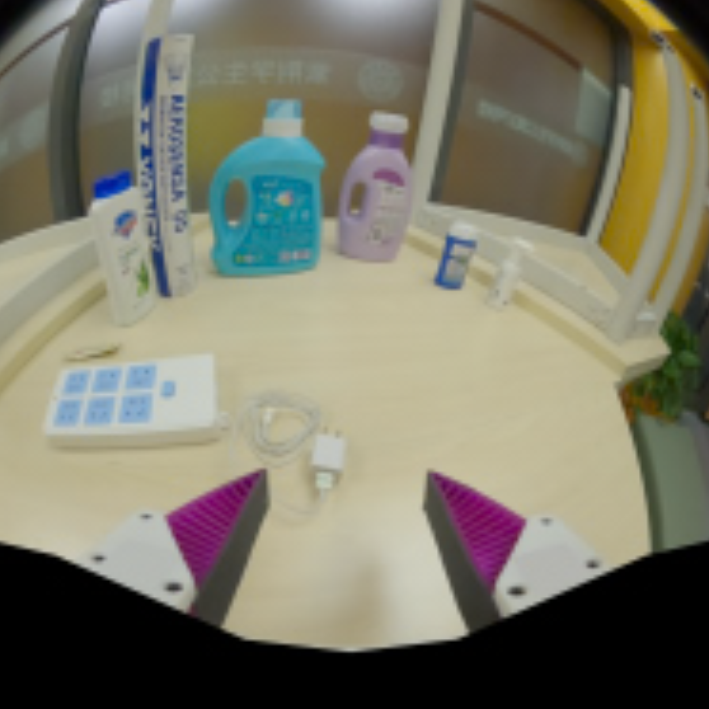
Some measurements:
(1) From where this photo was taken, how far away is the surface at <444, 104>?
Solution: 0.541 metres
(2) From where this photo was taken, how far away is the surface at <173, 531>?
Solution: 0.089 metres
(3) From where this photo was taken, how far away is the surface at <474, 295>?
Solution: 0.566 metres
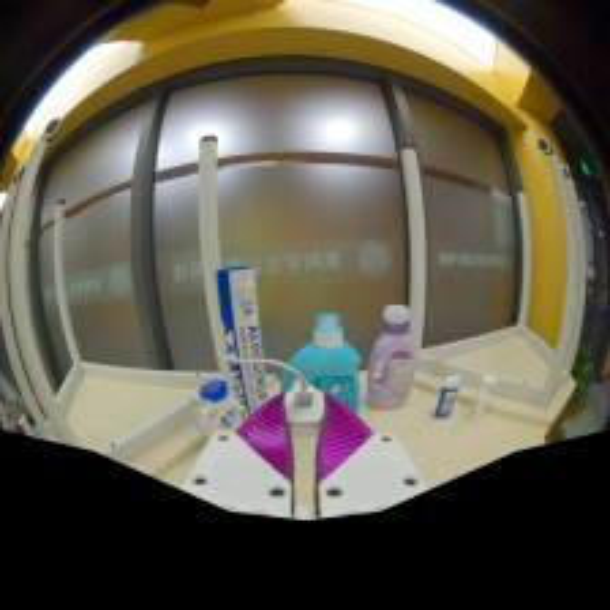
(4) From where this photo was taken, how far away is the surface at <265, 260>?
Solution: 0.784 metres
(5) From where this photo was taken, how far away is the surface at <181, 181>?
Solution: 0.671 metres
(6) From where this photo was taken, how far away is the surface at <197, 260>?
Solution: 0.750 metres
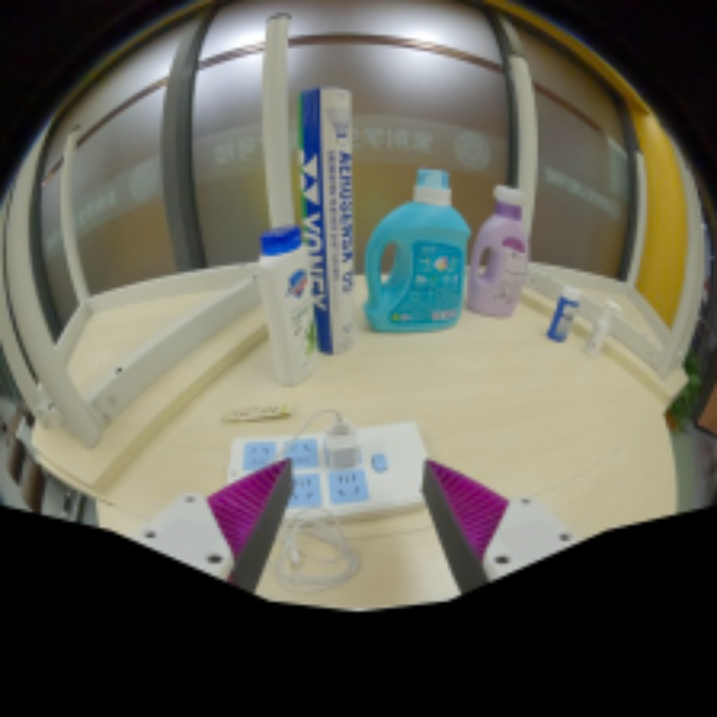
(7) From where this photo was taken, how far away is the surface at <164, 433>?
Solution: 0.302 metres
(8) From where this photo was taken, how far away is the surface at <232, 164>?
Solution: 0.556 metres
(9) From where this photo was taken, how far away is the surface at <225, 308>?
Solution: 0.450 metres
